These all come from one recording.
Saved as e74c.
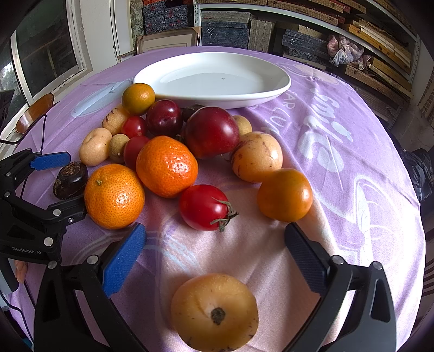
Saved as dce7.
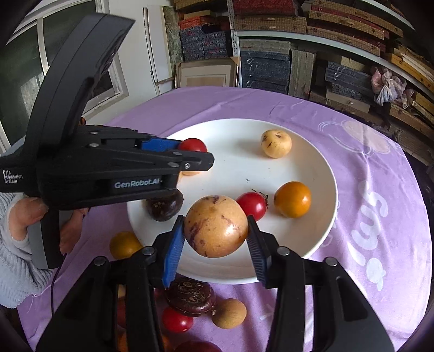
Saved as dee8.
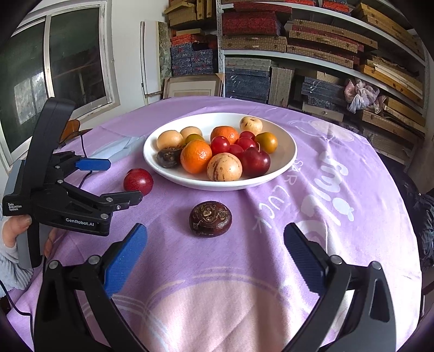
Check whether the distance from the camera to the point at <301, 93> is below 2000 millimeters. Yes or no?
Yes
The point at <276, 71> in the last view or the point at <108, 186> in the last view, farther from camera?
The point at <276, 71> in the last view
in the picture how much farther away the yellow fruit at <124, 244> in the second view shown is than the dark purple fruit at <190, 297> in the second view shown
Approximately 35 millimeters
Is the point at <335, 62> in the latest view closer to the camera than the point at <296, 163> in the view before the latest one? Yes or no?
No
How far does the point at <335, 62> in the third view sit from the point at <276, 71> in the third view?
Approximately 497 millimeters
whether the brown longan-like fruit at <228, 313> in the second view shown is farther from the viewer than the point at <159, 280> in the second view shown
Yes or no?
Yes
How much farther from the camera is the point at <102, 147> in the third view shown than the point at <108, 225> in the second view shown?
163 millimeters
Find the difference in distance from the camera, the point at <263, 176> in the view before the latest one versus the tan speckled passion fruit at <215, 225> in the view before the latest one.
Approximately 120 millimeters
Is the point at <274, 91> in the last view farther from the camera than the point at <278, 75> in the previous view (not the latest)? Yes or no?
Yes
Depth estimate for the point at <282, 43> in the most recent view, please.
Approximately 849 millimeters
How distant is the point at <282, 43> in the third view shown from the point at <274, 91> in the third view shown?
Approximately 423 millimeters
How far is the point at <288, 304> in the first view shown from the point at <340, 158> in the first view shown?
Approximately 169 millimeters
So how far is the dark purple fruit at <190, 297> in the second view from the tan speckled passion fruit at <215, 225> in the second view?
Approximately 65 millimeters
